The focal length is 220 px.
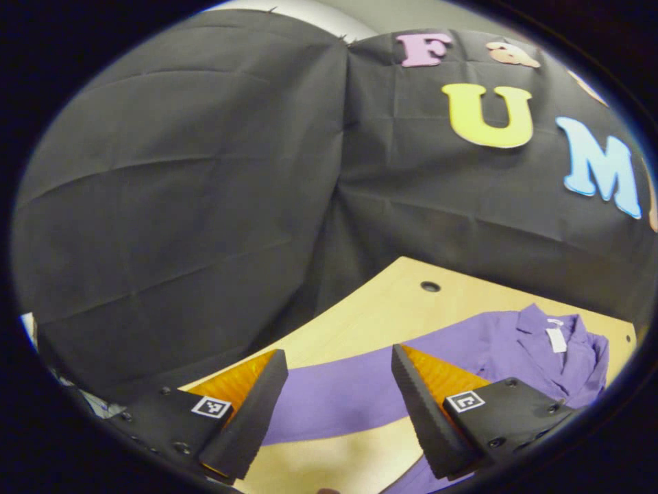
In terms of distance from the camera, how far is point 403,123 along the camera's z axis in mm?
751

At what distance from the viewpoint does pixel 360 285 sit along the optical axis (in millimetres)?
1060

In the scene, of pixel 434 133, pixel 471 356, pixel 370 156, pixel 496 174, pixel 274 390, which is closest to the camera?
pixel 274 390

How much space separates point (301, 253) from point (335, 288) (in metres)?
0.325

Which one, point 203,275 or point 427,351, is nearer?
point 427,351

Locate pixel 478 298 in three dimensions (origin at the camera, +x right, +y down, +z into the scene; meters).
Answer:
(0.398, 0.154, 0.469)

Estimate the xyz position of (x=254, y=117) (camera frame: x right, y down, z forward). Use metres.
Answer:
(-0.289, -0.566, 0.672)

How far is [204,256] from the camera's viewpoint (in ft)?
2.247

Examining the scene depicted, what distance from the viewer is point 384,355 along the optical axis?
311 mm

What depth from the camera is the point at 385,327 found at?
38.4 cm

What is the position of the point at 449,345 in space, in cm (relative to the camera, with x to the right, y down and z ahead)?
(21.8, 20.3, 31.8)

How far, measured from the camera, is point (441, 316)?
1.347 feet

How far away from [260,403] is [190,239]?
0.711 m

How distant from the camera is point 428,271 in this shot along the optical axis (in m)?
0.639

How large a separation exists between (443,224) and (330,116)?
78.4cm

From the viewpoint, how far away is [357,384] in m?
0.254

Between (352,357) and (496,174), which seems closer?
(352,357)

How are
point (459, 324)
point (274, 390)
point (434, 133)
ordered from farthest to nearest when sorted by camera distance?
point (434, 133) → point (459, 324) → point (274, 390)

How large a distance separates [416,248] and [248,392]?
83.3 centimetres

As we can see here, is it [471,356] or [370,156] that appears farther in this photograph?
[370,156]

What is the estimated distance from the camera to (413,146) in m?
0.746

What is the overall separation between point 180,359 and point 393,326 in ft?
2.783

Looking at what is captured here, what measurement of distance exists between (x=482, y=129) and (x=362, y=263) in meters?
0.852
